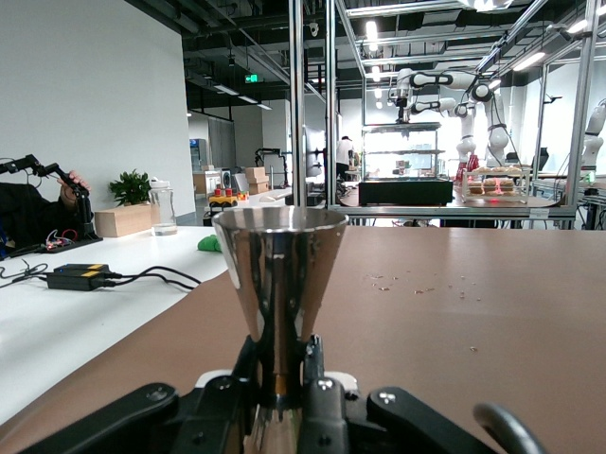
camera-nearest of the point at column 269, row 354 and the point at column 156, row 232 = point at column 269, row 354
the jigger at column 281, row 269 vs the point at column 185, row 260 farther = point at column 185, row 260
more remote of the point at column 571, row 330 and the point at column 350, row 217 = point at column 350, row 217
